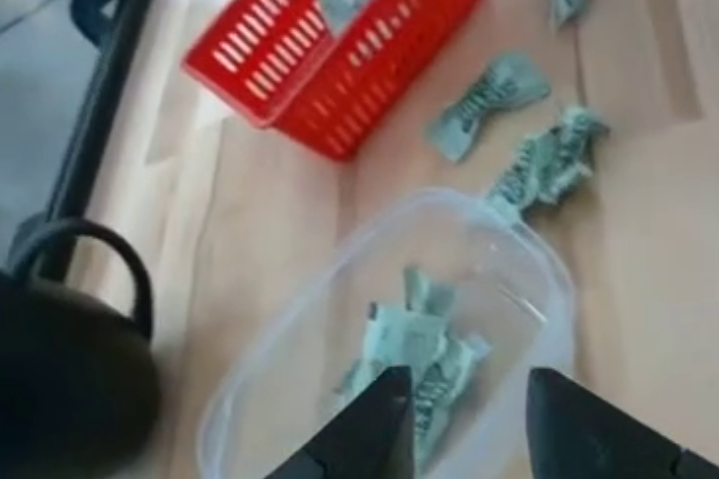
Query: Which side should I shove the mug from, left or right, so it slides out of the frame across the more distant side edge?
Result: left
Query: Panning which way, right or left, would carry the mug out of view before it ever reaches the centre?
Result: right
